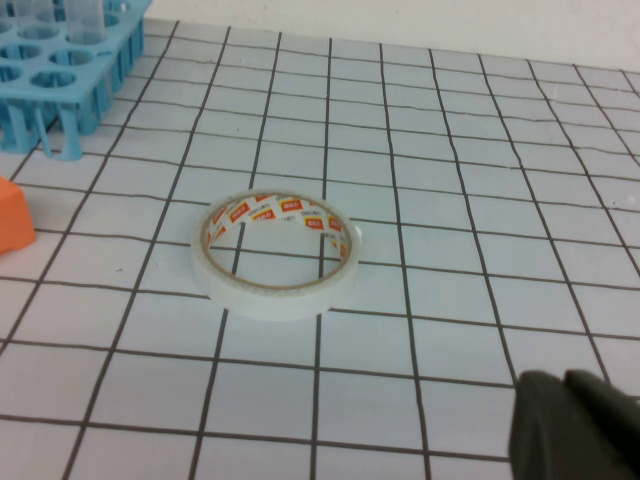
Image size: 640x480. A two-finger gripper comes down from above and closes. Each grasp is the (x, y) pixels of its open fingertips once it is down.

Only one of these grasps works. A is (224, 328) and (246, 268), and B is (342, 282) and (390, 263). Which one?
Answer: A

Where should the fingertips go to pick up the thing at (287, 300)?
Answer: [[318, 259], [377, 265]]

